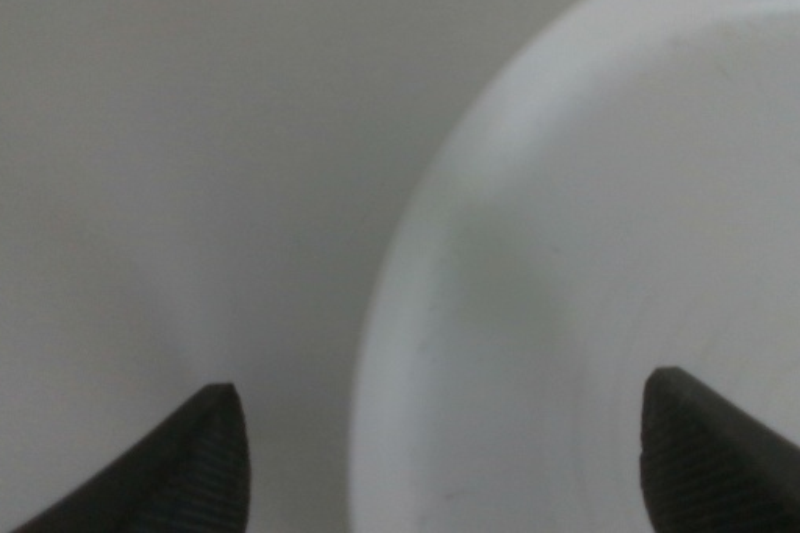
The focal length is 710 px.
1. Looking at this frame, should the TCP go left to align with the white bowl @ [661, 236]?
No
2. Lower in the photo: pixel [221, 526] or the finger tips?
Pixel [221, 526]
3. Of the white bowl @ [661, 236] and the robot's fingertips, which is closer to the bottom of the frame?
The robot's fingertips
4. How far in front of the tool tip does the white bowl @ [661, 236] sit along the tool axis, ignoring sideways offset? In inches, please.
2.0 inches
